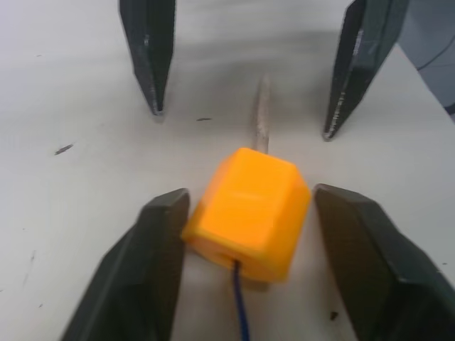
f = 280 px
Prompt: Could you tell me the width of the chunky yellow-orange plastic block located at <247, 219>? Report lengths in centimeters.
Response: 2.9 centimeters

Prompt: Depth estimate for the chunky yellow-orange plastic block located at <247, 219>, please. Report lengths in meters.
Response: 0.071 meters

